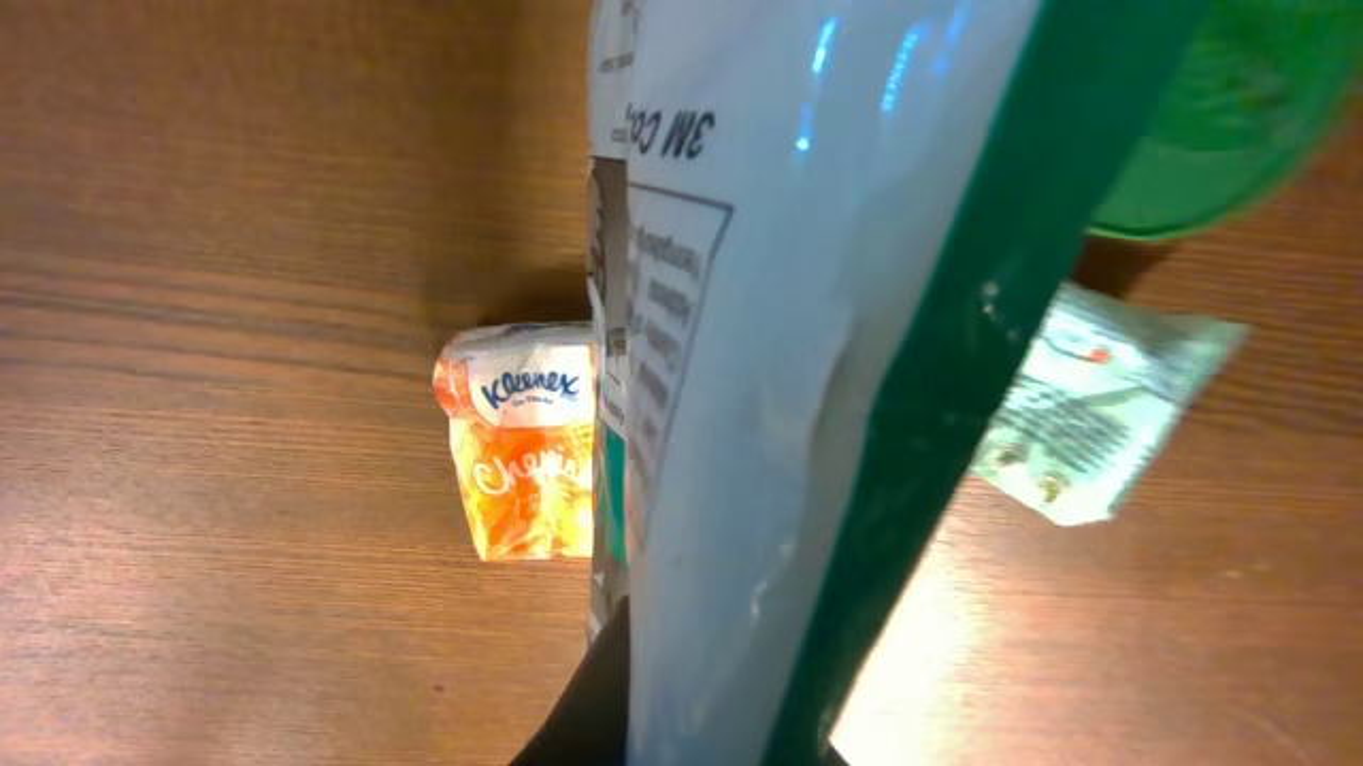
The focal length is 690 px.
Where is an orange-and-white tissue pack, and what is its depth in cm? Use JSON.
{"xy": [514, 369], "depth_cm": 19.7}
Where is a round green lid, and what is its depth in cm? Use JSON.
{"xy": [1270, 60], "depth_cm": 11.7}
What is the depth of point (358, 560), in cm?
24.9
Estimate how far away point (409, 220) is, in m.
0.204
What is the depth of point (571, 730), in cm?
6.0
